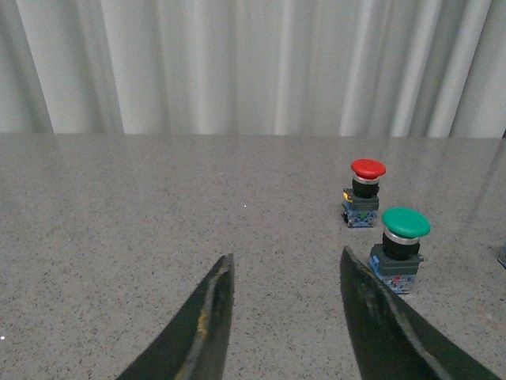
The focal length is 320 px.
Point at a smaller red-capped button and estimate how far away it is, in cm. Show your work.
Location: (368, 169)
Edges: (352, 169), (385, 169)
Size in pixels = 385 − 352 = 33 px
Physical size ≈ 3.6 cm
Distance from the camera = focal length × physical size ÷ size in pixels = 320 × 3.6 ÷ 33 = 34.9 cm
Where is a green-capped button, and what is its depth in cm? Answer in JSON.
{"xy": [405, 222], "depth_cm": 25.9}
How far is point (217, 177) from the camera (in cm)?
48.7
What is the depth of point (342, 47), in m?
0.595
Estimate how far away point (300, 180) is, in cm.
48.1
